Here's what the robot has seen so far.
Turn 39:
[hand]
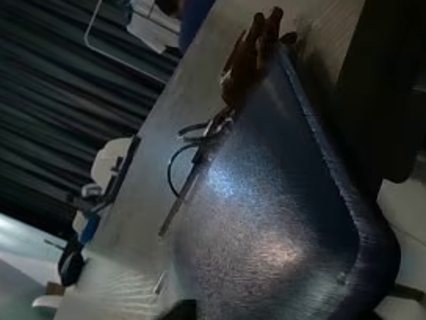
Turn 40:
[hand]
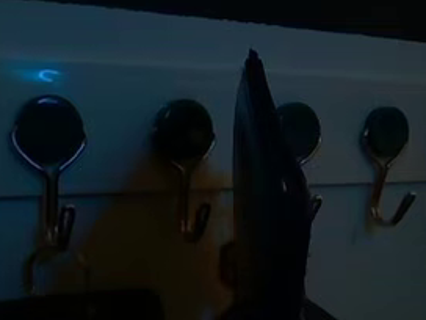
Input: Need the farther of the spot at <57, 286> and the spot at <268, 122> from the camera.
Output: spot at <57, 286>
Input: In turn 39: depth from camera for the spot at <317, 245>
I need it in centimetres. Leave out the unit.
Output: 9.2
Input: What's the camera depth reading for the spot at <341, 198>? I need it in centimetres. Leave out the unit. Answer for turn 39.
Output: 9.3
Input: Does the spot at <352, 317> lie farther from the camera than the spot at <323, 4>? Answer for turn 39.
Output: no
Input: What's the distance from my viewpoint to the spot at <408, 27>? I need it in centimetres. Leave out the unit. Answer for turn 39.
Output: 21.6
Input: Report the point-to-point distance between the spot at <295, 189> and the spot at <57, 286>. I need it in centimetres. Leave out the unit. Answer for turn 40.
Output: 11.1
